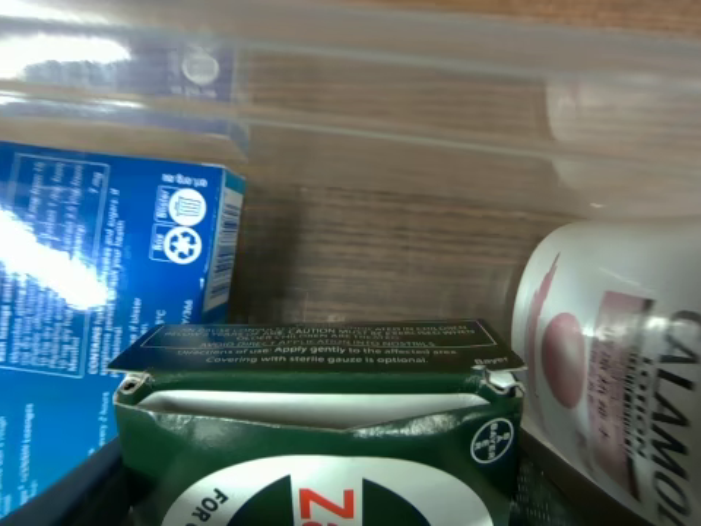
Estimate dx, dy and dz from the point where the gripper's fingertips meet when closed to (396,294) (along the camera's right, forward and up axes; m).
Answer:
(0.017, 0.053, 0.025)

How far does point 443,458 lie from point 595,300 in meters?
0.050

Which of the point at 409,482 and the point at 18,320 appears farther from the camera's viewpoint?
the point at 18,320

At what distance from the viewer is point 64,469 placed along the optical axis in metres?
0.118

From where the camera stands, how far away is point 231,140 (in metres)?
0.146

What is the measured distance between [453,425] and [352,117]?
10.4 cm

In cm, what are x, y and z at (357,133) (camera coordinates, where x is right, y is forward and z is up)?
(0.2, 14.6, 4.0)

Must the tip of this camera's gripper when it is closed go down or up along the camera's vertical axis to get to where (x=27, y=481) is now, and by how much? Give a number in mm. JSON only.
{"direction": "down", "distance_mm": 22}

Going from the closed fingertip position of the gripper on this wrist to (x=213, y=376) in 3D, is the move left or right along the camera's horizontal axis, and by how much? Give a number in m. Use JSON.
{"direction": "left", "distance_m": 0.017}

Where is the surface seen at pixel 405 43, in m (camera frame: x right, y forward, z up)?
(0.017, 0.144, 0.067)

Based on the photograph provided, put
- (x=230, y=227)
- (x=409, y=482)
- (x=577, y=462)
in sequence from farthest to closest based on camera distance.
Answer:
(x=230, y=227), (x=577, y=462), (x=409, y=482)

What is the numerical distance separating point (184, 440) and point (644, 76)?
159mm

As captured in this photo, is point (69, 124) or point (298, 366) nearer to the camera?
point (298, 366)

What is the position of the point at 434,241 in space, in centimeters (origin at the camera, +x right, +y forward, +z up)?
(2.6, 14.7, 0.7)

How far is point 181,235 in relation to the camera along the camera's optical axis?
0.116 metres

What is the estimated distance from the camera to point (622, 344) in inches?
3.30

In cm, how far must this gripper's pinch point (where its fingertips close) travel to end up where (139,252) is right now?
6.5

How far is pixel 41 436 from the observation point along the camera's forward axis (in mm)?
117

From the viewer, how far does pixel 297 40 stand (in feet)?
0.474

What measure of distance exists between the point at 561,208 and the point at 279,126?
90mm

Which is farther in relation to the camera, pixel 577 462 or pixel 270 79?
pixel 270 79

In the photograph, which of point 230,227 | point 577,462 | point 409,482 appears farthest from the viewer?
point 230,227

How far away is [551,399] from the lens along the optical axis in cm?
10.9

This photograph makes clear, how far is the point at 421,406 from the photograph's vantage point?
0.068 metres

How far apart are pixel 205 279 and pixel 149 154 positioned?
0.055 metres

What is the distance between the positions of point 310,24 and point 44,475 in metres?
0.146

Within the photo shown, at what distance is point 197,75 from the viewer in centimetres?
14.5
